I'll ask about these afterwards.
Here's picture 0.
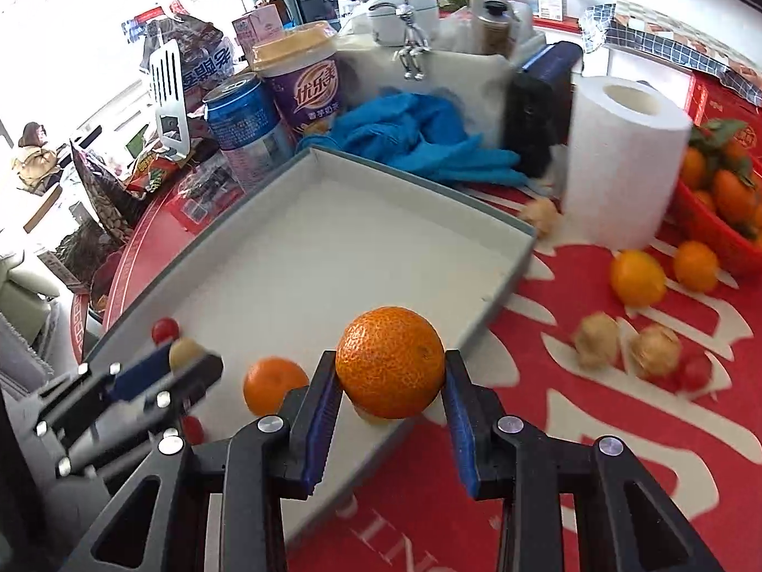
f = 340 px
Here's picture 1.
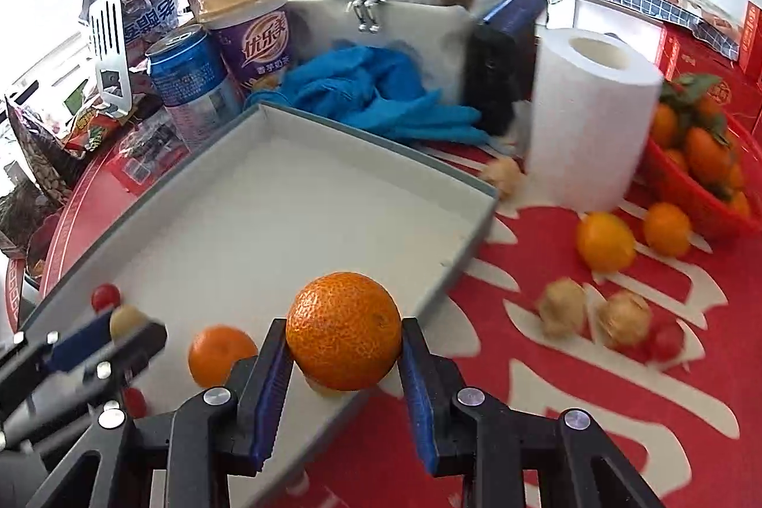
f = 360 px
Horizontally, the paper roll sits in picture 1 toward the right.
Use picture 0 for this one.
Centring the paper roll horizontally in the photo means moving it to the left.
